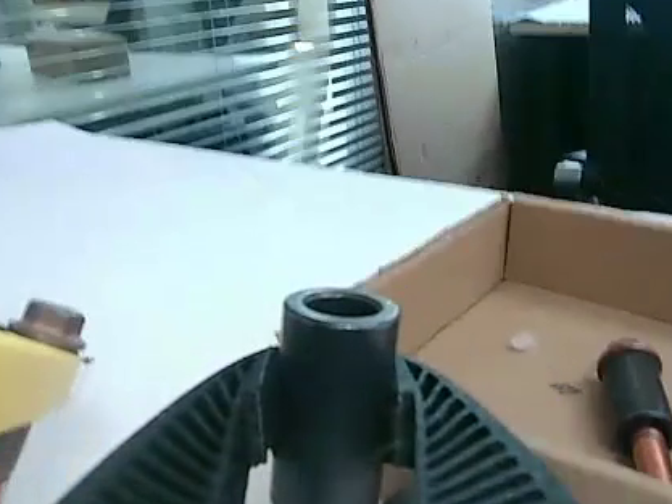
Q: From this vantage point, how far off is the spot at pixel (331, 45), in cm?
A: 170.9 centimeters
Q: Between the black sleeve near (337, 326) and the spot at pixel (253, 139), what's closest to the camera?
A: the black sleeve near (337, 326)
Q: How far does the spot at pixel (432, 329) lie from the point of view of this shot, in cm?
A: 30.8 centimeters
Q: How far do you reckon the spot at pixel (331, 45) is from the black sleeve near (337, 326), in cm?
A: 166.6 centimeters
